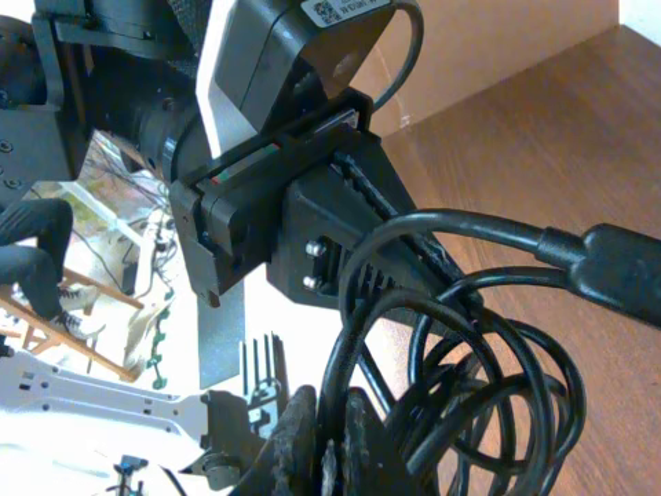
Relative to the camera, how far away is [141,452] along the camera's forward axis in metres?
0.423

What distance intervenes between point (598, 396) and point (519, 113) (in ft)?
1.646

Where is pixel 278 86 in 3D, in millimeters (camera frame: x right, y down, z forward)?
(-15, -48, 134)

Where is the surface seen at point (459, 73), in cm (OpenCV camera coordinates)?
(24.1, -32.5, 82.8)

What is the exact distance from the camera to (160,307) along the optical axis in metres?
2.205

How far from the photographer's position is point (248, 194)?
152 millimetres

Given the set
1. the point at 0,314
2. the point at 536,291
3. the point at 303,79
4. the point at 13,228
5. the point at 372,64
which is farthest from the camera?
the point at 0,314

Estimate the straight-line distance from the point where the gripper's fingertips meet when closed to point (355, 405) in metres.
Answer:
0.016

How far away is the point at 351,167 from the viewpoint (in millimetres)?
169

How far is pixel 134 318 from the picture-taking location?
7.347 ft

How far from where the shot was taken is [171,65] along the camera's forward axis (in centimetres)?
20.1

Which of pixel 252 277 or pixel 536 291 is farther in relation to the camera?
pixel 252 277

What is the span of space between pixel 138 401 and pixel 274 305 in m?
0.356

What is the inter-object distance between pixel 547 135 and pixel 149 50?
2.284 ft

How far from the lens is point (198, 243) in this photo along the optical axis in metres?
0.155

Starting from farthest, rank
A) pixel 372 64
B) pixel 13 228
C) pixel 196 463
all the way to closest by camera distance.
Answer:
pixel 13 228 > pixel 372 64 > pixel 196 463

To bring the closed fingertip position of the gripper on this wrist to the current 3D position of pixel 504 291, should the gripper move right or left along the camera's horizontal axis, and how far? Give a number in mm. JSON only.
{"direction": "right", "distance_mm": 233}

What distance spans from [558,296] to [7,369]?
584 millimetres

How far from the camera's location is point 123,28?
0.178m

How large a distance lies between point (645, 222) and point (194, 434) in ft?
1.948

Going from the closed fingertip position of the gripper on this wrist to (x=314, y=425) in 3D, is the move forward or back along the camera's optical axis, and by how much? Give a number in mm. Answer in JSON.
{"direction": "back", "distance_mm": 19}

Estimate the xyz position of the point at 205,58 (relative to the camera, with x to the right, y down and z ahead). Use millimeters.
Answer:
(-41, -62, 145)

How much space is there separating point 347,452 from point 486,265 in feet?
1.978

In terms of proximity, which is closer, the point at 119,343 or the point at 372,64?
the point at 372,64

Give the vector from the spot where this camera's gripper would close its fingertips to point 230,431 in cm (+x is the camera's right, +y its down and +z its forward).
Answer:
(-10.7, 16.1, 38.0)

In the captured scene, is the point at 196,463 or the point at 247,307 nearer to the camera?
the point at 196,463

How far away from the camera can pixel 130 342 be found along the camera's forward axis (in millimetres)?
2155
